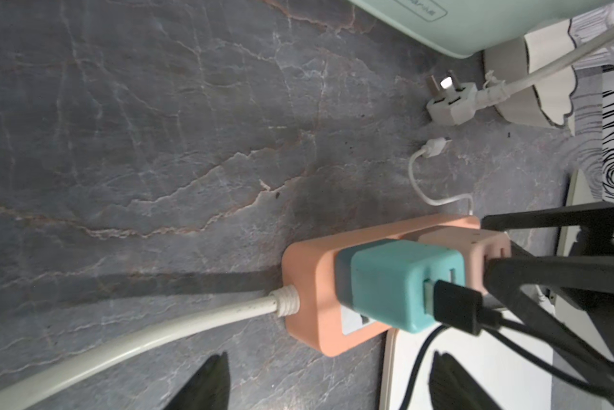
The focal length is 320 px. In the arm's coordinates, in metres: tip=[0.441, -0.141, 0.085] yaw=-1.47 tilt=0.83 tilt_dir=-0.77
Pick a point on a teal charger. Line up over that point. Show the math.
Teal charger: pixel (393, 268)
Going straight down, the gripper lands at: (239, 312)
Offset right in the image ≈ 0.040 m
Offset up in the image ≈ 0.021 m
Image right, in the arm's axes = (cos(yaw), sin(yaw)) = (cos(-1.47), sin(-1.47)) = (0.101, -0.995)
Image up, in the arm's axes = (-sin(yaw), cos(yaw)) = (0.995, 0.101)
Move = offset right × image right + offset up × image up = 0.040 × (0.101, -0.995) + 0.021 × (0.995, 0.101) = (0.025, -0.038) m
Target = tip + move = (0.441, -0.141) + (0.025, -0.038) = (0.466, -0.179) m
Distance to move = √(0.025² + (-0.038)²) = 0.045 m
Lined up already (within 0.02 m)? 0.045 ≥ 0.02, so no
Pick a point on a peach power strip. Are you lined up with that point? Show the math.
Peach power strip: pixel (307, 263)
Going straight down, the gripper lands at: (239, 312)
Offset right in the image ≈ 0.031 m
Offset up in the image ≈ 0.017 m
Image right, in the arm's axes = (cos(yaw), sin(yaw)) = (cos(-1.47), sin(-1.47)) = (0.101, -0.995)
Image up, in the arm's axes = (-sin(yaw), cos(yaw)) = (0.995, 0.101)
Move = offset right × image right + offset up × image up = 0.031 × (0.101, -0.995) + 0.017 × (0.995, 0.101) = (0.020, -0.029) m
Target = tip + move = (0.441, -0.141) + (0.020, -0.029) = (0.461, -0.170) m
Distance to move = √(0.020² + (-0.029)²) = 0.035 m
Lined up (within 0.02 m)? 0.035 ≥ 0.02, so no
